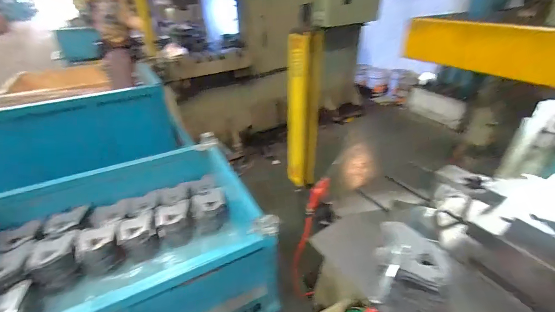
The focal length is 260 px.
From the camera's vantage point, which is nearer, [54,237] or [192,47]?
[54,237]

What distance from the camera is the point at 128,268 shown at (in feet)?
3.45

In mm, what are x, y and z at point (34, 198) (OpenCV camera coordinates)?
(-981, 171, 1062)

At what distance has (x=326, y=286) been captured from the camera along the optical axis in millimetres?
1128

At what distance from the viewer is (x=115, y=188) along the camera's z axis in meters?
1.23

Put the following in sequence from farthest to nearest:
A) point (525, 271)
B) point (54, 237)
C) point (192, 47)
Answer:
1. point (192, 47)
2. point (54, 237)
3. point (525, 271)

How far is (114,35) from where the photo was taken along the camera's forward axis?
2.21m

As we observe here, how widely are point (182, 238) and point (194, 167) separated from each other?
0.36 metres

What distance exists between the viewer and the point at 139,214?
3.611 feet

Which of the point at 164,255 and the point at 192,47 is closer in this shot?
the point at 164,255

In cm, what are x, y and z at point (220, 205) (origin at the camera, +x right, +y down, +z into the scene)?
(-25.4, 22.0, 116.7)

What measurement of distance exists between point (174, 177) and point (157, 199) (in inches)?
5.26

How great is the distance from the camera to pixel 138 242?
104.2 cm

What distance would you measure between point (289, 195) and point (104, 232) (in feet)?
5.38

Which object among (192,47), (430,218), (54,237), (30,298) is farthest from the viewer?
(192,47)

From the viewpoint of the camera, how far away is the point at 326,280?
1.13m

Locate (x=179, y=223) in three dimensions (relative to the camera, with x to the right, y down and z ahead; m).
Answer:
(-0.427, 0.296, 1.146)

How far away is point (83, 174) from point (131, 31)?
1665 mm

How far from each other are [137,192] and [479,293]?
134.2 cm

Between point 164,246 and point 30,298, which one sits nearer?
point 30,298

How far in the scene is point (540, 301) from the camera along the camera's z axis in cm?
56.6

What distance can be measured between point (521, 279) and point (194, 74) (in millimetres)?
2160

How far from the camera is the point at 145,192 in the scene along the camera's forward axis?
1272mm
